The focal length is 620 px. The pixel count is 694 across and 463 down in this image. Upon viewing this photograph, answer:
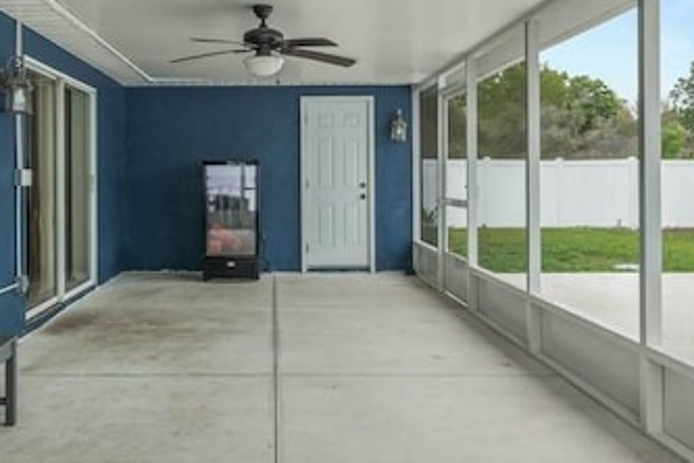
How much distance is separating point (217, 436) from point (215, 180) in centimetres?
469

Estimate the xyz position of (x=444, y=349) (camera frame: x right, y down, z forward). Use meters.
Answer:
(0.66, 0.82, 4.67)

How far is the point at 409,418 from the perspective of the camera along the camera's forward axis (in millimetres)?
3326

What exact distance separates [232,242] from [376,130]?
2.33 m

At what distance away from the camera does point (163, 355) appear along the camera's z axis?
4234 millimetres

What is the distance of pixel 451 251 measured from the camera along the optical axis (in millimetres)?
6946

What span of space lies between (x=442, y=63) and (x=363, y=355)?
11.5ft

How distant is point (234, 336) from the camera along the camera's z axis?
15.7ft

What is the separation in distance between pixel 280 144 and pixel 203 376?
14.7 ft

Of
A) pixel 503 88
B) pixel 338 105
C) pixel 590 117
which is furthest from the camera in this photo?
pixel 590 117

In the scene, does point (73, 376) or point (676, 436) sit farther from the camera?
point (73, 376)

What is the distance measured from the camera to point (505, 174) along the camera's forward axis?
399 inches

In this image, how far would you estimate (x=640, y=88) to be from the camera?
10.7ft

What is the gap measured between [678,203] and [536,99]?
164 inches

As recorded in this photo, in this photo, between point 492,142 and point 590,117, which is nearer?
point 492,142

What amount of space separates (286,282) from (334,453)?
175 inches

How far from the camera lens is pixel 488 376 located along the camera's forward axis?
4079 millimetres

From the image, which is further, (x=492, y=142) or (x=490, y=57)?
(x=492, y=142)

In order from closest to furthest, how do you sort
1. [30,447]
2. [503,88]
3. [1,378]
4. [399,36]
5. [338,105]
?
1. [30,447]
2. [1,378]
3. [399,36]
4. [338,105]
5. [503,88]

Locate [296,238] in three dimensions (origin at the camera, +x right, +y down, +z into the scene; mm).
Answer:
(-672, 79, 7962)

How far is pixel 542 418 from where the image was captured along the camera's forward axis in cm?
343

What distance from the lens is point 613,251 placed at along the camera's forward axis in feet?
36.8

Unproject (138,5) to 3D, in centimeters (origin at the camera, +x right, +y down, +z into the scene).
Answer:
(-145, -157, 405)
